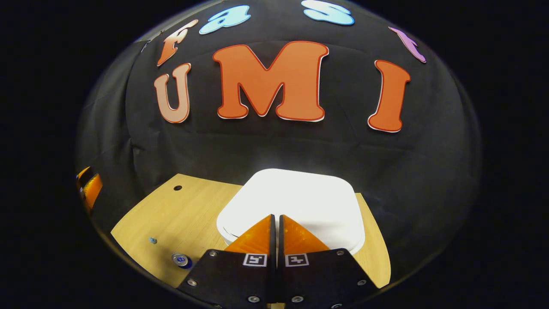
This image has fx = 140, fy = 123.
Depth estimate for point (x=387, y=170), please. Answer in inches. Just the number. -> 17.7
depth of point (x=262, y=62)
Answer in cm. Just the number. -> 29.8
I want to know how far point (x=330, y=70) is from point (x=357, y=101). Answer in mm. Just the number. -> 131
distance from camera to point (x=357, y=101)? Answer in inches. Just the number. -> 12.9
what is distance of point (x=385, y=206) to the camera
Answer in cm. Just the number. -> 50.8
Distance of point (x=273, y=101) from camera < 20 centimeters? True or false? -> false
